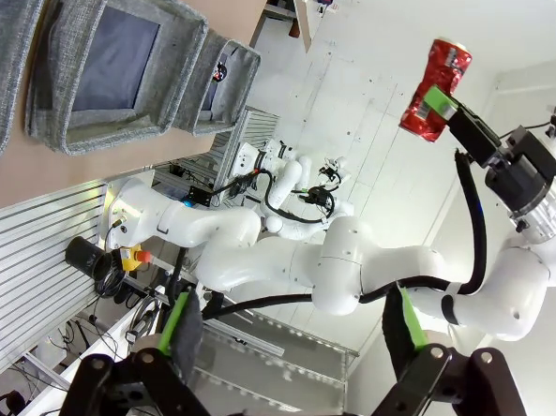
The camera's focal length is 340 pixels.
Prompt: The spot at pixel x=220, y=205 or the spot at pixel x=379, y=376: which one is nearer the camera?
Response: The spot at pixel x=220, y=205.

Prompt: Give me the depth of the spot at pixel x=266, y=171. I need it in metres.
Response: 1.9 meters.

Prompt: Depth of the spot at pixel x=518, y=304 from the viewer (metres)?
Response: 0.3 meters.

